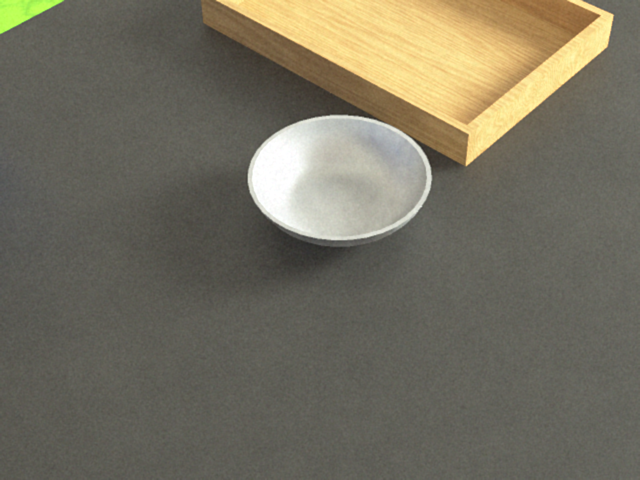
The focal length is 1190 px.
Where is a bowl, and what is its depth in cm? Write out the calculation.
Pixel: (339, 180)
Edges: (248, 181), (430, 181)
Span in the image = 430 − 248 = 182 px
Physical span ≈ 11.7 cm
Depth = focal length × physical span ÷ span in the image = 1190 × 11.7 ÷ 182 = 76.5 cm
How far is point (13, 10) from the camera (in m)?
2.02
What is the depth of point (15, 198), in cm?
80.1
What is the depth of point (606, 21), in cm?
88.6
